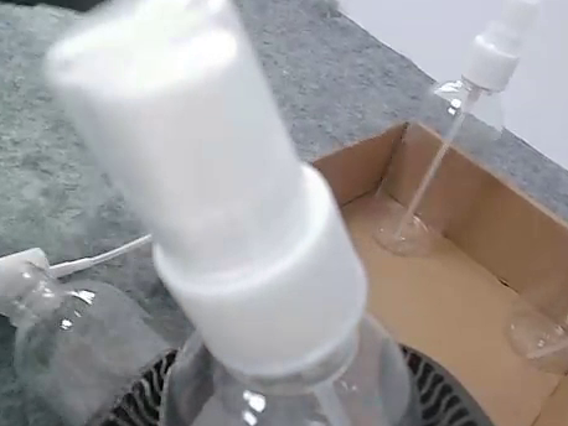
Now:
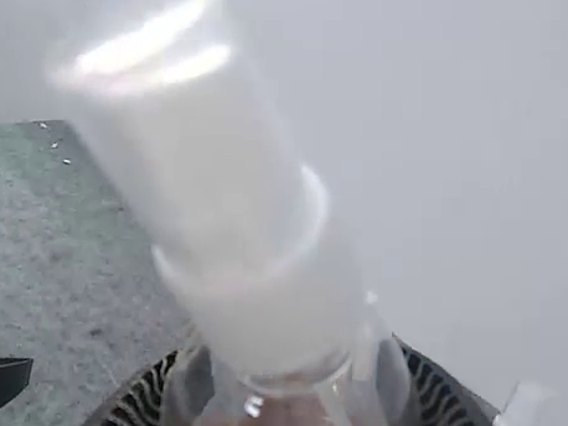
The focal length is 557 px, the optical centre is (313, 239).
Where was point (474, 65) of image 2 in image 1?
out of view
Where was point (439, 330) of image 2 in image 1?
[552, 125]
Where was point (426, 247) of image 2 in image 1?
[552, 20]
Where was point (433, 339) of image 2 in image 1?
[542, 137]
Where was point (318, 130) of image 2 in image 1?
out of view
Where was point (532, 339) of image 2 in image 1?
out of view
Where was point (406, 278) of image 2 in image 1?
[520, 62]
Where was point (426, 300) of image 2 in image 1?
[541, 89]
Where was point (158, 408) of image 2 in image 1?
on the gripper
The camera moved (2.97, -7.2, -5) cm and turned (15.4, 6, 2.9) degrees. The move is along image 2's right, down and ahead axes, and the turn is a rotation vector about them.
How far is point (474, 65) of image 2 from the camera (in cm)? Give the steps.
Same point in image 1: out of view, so can't triangulate
Estimated depth ≈ 53.5 cm
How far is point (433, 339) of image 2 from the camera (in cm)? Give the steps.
Same point in image 1: (542, 137)
Lens distortion: small
With the camera's turn undone = (542, 137) rotated by (-15.4, -6, -2.9) degrees = (472, 280)
Parallax in y = 280 - 339 = -59 px
Pixels from centre = 280 - 239 = 41 px
Depth = (focal length · move down - pixels from centre · move ahead) / parallax = (557 · (-7.2) - 41 · (-5)) / (-59) = (-4010.4 - (-205)) / (-59) = -3805.4 / (-59) = 64.5 cm
